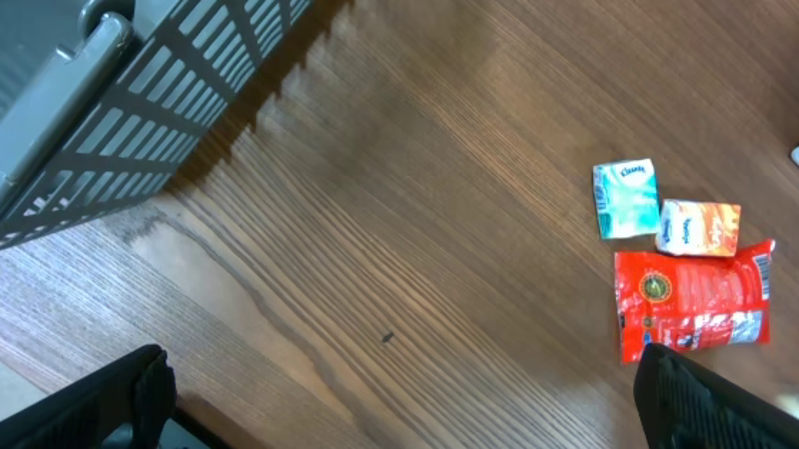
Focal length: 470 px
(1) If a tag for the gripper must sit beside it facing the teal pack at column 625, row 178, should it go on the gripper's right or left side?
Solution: right
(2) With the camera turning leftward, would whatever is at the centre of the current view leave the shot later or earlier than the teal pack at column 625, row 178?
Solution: later
